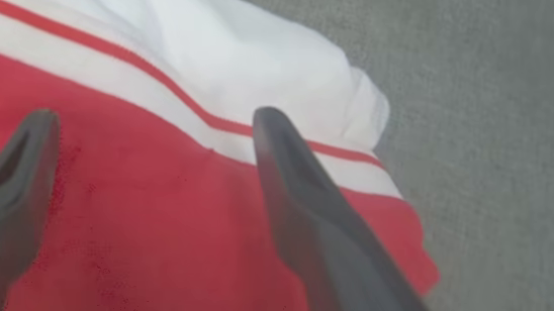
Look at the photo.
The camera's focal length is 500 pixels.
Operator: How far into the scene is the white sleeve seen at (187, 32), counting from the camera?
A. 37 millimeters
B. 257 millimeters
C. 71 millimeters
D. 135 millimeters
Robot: D
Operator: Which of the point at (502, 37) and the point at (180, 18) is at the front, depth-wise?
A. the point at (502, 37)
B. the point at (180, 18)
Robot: B
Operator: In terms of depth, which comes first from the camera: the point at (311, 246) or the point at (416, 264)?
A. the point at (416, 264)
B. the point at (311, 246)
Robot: B
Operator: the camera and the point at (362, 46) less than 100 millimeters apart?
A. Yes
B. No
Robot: B
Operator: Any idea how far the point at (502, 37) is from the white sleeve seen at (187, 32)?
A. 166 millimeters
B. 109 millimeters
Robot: A
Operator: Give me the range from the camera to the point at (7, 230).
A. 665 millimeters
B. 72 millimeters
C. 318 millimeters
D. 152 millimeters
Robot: B
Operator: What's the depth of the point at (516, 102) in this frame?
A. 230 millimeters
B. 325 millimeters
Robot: A
